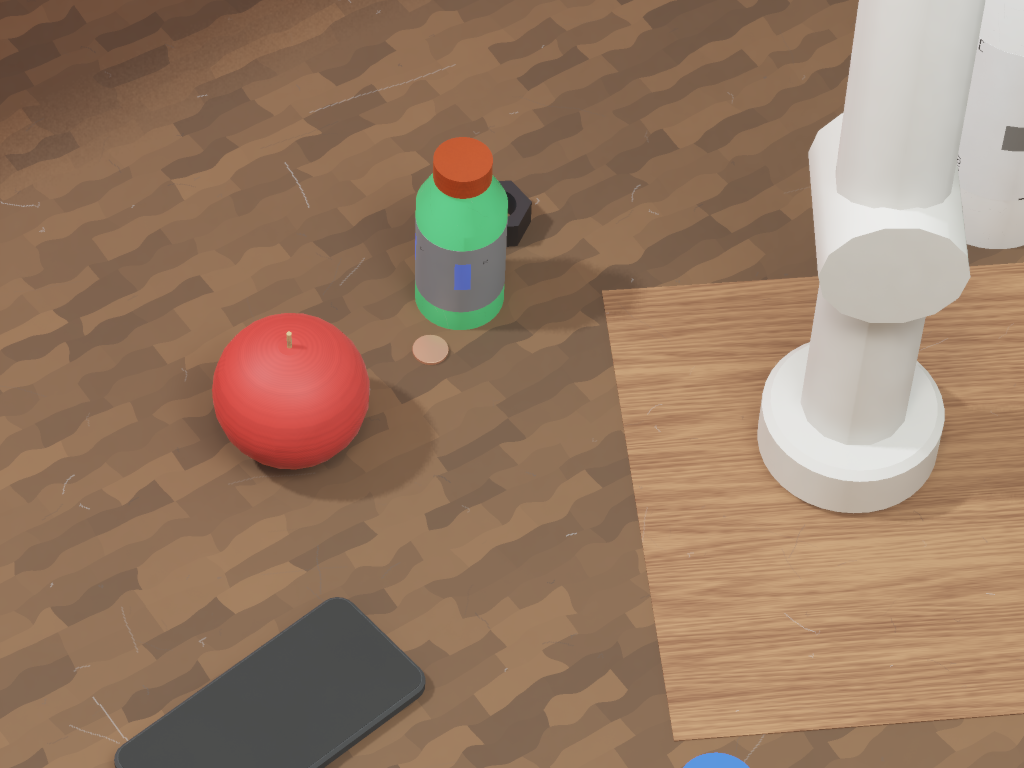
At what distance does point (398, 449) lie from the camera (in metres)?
1.728

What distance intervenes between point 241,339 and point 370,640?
0.165 m

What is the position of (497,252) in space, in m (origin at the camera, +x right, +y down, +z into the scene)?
(-0.007, -0.067, 1.740)

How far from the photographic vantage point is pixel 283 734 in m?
1.614

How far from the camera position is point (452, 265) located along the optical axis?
1.735 metres

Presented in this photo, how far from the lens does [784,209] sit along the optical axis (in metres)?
1.834

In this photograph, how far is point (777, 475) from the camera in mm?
1714

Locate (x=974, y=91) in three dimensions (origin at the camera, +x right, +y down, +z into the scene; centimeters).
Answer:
(23.7, -15.0, 173.7)

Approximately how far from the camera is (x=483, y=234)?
5.640 feet

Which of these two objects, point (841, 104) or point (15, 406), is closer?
point (15, 406)

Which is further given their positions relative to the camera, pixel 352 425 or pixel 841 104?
pixel 841 104

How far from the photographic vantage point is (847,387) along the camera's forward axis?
1.659 metres

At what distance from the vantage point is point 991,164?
176.9cm

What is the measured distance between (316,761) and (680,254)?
1.216 feet

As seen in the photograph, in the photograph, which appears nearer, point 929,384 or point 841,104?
point 929,384

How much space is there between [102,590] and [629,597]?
260mm

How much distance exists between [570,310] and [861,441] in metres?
0.185

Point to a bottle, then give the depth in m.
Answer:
(460, 237), 1.717 m
